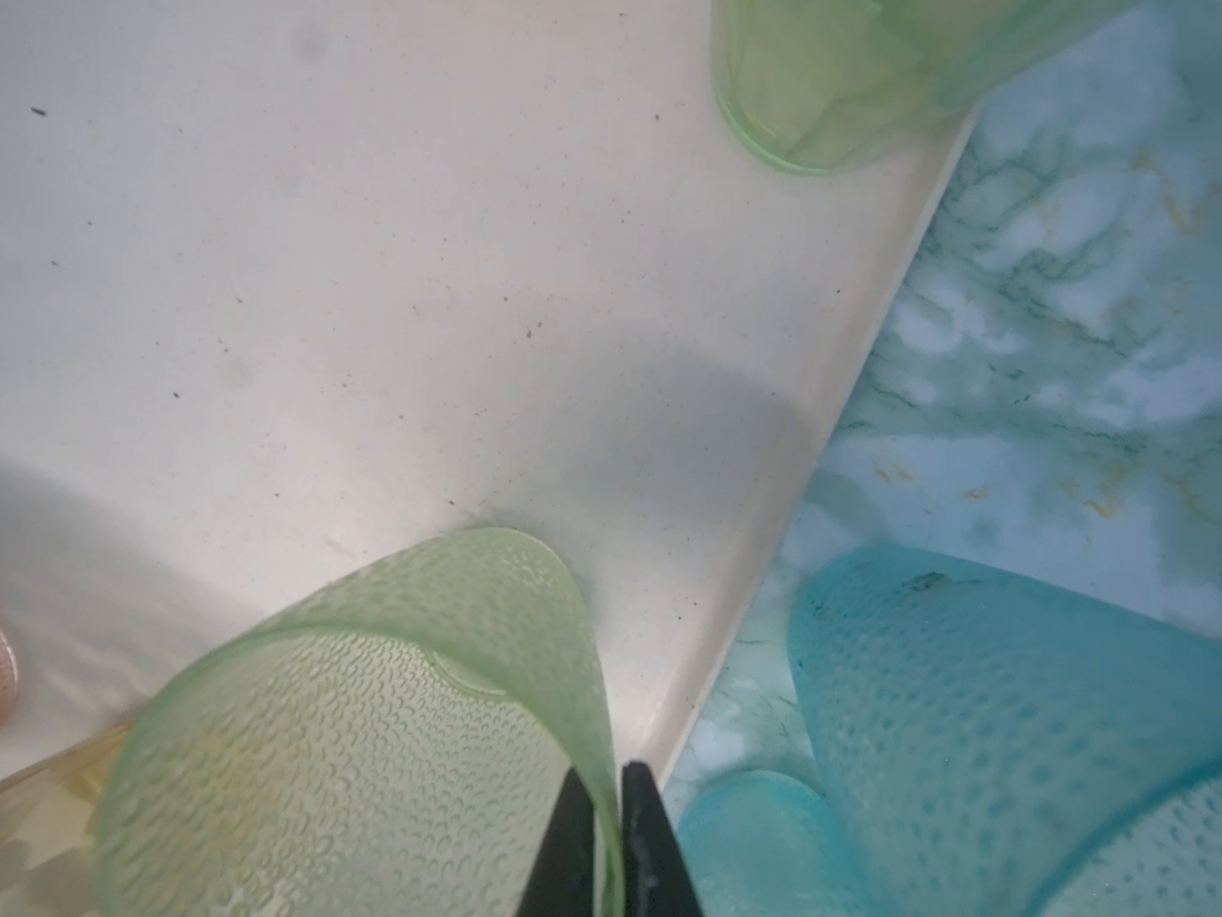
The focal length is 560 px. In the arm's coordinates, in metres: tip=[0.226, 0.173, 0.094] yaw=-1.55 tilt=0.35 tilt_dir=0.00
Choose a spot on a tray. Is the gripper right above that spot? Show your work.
Tray: pixel (309, 275)
Where the gripper would land: (592, 798)
Error right in the image ≈ -0.082 m
Error up in the image ≈ 0.097 m
Image right, in the arm's axes = (cos(yaw), sin(yaw)) = (cos(-1.55), sin(-1.55)) = (0.021, -1.000)
Image up, in the arm's axes = (-sin(yaw), cos(yaw)) = (1.000, 0.021)
Move = error right * image right + error up * image up = -0.082 * (0.021, -1.000) + 0.097 * (1.000, 0.021) = (0.095, 0.084) m
New position = tip + move = (0.226, 0.173) + (0.095, 0.084) = (0.321, 0.257) m
Length of the move = sqrt(0.095^2 + 0.084^2) = 0.127 m
Lined up (within 0.02 m)? 0.127 >= 0.02, so no
